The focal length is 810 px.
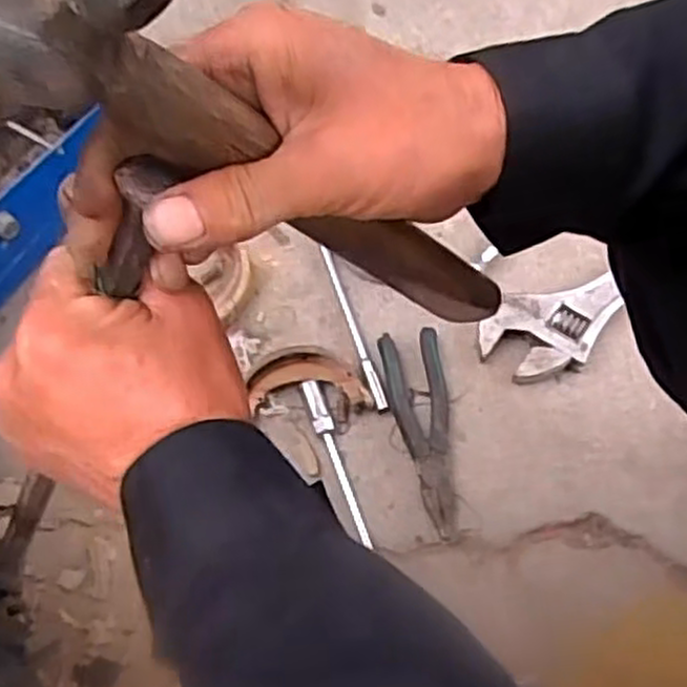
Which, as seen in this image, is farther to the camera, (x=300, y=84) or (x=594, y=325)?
(x=594, y=325)

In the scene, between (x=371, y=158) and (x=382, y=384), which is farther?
(x=382, y=384)

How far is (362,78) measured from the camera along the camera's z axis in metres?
0.25

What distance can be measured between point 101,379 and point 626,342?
57.0 cm

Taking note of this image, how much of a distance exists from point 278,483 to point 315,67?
0.450 ft

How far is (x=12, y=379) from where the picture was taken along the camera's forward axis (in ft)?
0.93

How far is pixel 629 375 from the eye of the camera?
72.6cm

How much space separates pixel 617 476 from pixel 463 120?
48.1cm

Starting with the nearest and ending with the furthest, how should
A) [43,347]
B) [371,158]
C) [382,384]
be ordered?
[371,158] < [43,347] < [382,384]

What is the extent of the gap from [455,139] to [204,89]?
7.9 cm

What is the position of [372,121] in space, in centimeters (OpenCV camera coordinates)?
(0.9, -6.8, 25.1)

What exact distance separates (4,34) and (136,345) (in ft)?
0.38

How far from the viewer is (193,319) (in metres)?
0.30

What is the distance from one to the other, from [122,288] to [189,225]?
0.05 metres

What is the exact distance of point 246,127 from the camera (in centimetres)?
25.3

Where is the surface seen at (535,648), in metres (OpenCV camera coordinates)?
(0.152, 0.240, 0.627)

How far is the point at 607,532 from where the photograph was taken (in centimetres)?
65.7

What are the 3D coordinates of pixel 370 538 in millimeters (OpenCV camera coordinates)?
(23, 159, 657)

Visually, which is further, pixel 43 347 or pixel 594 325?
pixel 594 325

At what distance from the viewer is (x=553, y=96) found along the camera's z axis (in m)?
0.27

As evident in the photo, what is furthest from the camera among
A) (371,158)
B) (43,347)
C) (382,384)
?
(382,384)

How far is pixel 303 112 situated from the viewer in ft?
0.85

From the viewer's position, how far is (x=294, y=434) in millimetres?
699
